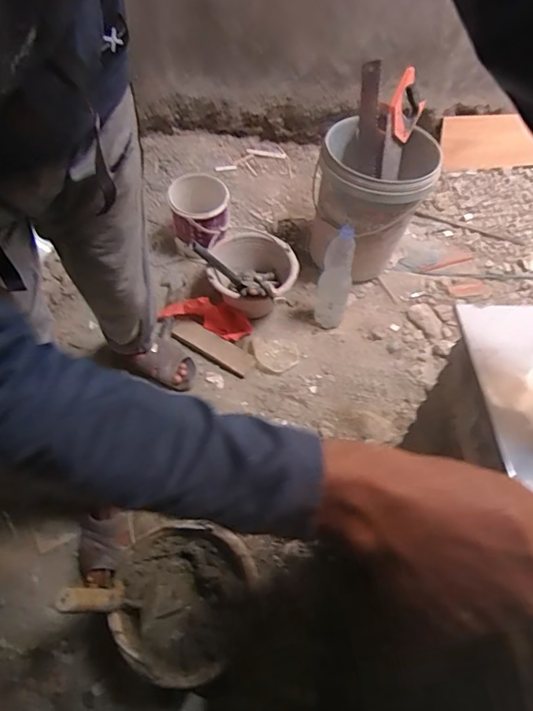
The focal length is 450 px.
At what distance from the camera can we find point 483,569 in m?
0.232

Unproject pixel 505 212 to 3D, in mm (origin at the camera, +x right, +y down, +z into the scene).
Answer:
(876, -530, 1721)

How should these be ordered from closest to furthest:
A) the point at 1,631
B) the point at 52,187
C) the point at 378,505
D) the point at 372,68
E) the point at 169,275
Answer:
1. the point at 378,505
2. the point at 52,187
3. the point at 1,631
4. the point at 372,68
5. the point at 169,275

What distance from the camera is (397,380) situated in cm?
129.3

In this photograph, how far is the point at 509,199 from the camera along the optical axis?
1755 mm

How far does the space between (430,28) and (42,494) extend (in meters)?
1.955

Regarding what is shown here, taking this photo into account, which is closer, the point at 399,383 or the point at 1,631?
the point at 1,631

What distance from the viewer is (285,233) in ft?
5.310

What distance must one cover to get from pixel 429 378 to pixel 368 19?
113.1cm

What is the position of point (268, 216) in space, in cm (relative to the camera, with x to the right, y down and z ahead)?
(0.2, -51.4, 166.5)

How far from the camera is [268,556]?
3.285 feet

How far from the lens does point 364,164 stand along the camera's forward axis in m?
1.324

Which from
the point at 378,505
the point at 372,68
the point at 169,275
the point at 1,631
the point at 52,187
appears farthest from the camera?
the point at 169,275

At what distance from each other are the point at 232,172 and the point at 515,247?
1055 millimetres

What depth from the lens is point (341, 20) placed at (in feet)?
4.754

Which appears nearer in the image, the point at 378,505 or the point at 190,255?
the point at 378,505

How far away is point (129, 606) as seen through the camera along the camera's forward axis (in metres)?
0.788

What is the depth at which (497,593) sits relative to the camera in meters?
0.233

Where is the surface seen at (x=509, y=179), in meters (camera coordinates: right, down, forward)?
(0.938, -0.684, 1.804)

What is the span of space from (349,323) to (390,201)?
37.0 centimetres

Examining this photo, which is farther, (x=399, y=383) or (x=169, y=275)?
(x=169, y=275)

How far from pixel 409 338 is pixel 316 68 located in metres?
0.984

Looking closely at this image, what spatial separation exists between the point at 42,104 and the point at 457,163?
175.6 cm
